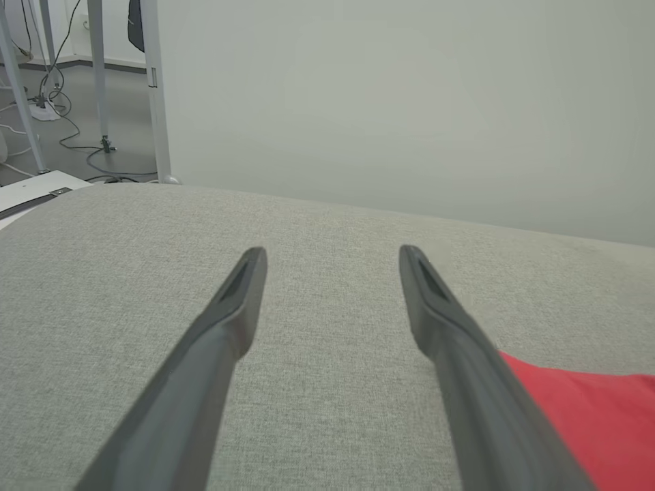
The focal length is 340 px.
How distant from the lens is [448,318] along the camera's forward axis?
81 millimetres

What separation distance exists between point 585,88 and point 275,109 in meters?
0.505

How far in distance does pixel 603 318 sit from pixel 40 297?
0.470 meters

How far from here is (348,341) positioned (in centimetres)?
24.0

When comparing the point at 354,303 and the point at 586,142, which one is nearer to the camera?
the point at 354,303

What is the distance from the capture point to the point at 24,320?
0.703 feet

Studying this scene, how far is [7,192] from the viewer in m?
0.629

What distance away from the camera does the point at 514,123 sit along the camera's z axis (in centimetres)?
55.5

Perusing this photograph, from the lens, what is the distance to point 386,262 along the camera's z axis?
32.5 cm

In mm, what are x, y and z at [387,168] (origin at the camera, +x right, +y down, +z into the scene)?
(110, -142, 613)

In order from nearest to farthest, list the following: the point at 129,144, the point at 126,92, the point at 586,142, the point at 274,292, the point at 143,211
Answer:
the point at 274,292
the point at 143,211
the point at 586,142
the point at 129,144
the point at 126,92

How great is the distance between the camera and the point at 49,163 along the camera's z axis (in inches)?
40.93

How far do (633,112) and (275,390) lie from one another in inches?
27.53

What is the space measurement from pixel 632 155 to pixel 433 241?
483mm

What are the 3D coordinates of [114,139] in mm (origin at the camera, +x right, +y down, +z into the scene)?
(-852, -425, 1281)

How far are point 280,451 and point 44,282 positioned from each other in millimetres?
219

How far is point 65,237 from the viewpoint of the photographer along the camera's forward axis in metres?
0.294

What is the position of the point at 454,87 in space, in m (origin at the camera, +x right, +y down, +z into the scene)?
(0.204, -0.255, 0.529)

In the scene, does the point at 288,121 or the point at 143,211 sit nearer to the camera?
the point at 143,211

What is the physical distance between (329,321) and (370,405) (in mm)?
66

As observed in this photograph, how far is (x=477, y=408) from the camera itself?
0.064 m

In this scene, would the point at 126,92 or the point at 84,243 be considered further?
the point at 126,92

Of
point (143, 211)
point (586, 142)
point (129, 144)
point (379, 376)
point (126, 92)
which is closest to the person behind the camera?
point (379, 376)
